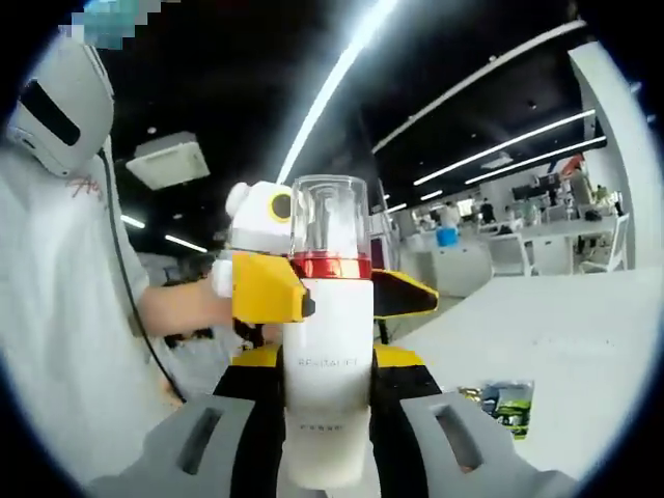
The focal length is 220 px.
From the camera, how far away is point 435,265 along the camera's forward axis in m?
2.905

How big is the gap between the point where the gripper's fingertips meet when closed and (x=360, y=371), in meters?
0.044

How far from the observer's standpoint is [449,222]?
413.8 centimetres

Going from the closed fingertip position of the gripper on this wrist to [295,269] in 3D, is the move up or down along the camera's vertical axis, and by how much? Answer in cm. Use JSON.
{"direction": "up", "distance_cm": 4.7}

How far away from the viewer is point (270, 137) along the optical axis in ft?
8.881

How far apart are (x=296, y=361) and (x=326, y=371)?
0.52 inches

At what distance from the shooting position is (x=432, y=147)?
3735 mm

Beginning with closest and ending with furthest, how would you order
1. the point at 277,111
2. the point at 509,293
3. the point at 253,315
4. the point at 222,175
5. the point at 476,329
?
the point at 253,315
the point at 476,329
the point at 509,293
the point at 277,111
the point at 222,175

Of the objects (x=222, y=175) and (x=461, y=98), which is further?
(x=222, y=175)

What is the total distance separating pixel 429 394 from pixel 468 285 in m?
2.984

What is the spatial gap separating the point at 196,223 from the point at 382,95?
188.23 inches

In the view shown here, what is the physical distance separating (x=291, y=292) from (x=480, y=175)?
5997 mm

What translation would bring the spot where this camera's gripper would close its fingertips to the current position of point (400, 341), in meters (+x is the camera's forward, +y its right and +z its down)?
(0.552, 0.237, 0.262)

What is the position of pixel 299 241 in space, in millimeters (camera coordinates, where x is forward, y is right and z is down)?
(89, -12, -3)

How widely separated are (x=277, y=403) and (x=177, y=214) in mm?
5274

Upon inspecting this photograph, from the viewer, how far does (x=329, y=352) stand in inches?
3.21

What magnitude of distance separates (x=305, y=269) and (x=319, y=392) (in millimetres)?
54

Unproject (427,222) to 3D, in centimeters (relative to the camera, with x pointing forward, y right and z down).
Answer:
(481.3, 234.6, -64.0)

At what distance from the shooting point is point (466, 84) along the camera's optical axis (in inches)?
67.31

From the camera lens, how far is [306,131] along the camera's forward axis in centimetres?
222.4

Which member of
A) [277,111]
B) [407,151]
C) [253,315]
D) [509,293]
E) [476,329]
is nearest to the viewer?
[253,315]

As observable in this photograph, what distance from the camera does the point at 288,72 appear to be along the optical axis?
5.550 ft

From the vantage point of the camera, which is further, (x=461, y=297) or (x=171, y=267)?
(x=171, y=267)

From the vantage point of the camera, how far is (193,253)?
4.775 meters

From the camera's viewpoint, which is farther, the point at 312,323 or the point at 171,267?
the point at 171,267

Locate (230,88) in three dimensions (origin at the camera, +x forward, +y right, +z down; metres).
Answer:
(1.687, -1.033, -1.698)

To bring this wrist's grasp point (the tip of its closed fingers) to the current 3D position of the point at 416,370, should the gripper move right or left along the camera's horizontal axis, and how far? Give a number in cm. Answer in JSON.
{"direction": "right", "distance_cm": 2.6}
